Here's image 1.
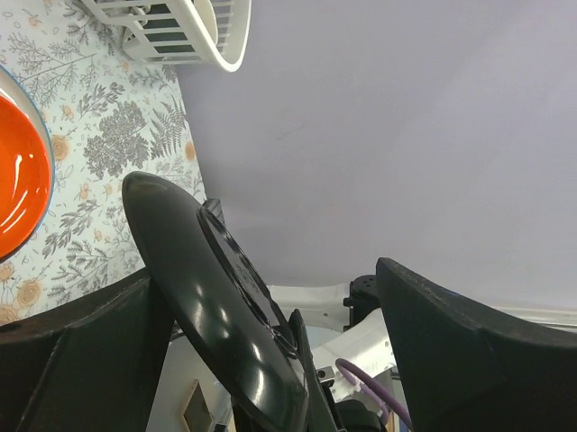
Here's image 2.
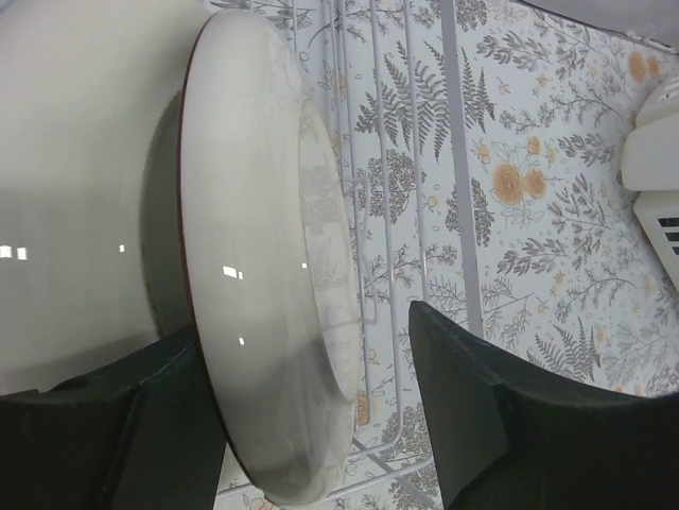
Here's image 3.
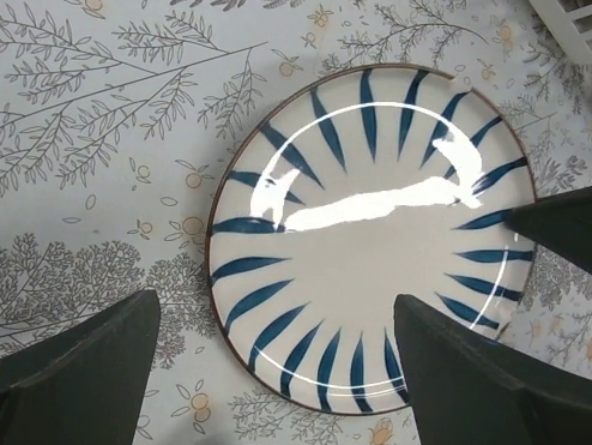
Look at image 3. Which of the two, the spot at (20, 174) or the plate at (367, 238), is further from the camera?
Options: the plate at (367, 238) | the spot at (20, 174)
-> the plate at (367, 238)
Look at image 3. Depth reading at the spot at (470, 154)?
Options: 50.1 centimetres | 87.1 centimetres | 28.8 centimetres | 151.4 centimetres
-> 28.8 centimetres
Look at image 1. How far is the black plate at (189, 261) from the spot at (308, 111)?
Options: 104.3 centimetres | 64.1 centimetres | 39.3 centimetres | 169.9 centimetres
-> 64.1 centimetres
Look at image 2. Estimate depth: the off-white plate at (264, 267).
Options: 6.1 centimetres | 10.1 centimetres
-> 10.1 centimetres
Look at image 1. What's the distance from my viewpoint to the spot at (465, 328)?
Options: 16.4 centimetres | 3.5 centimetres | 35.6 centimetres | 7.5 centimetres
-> 7.5 centimetres
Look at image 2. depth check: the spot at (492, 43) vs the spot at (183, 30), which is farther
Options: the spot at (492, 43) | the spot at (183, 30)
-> the spot at (492, 43)
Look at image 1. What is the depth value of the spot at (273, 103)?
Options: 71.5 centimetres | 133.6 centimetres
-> 71.5 centimetres
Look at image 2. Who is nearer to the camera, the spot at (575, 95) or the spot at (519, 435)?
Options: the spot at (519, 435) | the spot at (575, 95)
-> the spot at (519, 435)
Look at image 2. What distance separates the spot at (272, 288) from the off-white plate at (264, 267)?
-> 0.6 centimetres
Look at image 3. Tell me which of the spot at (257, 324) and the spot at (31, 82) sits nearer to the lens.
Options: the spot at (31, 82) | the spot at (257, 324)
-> the spot at (31, 82)
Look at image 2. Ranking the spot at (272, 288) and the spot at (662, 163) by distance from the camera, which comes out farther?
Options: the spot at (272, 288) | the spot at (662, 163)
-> the spot at (662, 163)
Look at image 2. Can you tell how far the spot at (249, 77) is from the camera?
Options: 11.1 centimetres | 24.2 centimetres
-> 11.1 centimetres
